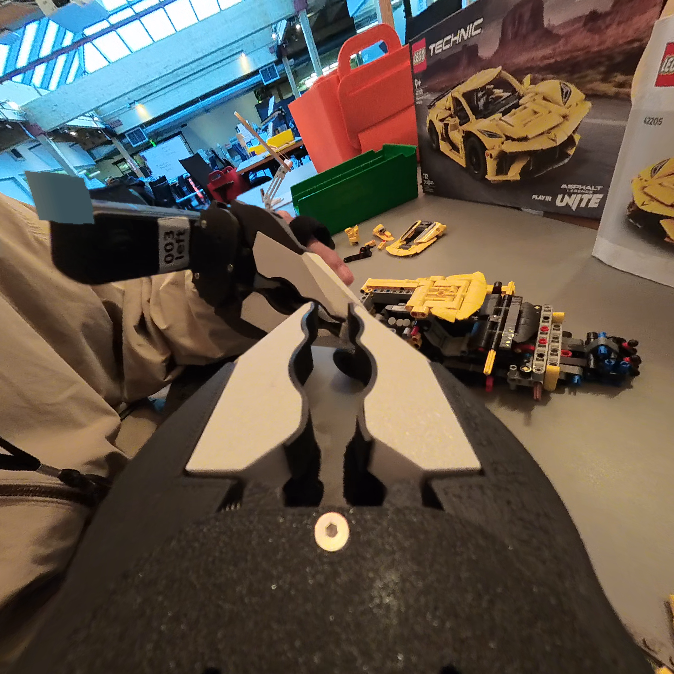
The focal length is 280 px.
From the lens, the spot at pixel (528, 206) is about 44.1 cm away.
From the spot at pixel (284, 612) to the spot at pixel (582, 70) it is 51.1 cm.
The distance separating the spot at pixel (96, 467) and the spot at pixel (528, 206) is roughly 64.5 cm.
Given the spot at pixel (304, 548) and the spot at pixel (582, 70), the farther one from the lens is the spot at pixel (582, 70).
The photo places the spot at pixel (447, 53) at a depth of 44.8 cm.
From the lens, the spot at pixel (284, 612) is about 4.1 cm away.
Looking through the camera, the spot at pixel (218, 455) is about 6.6 cm away.
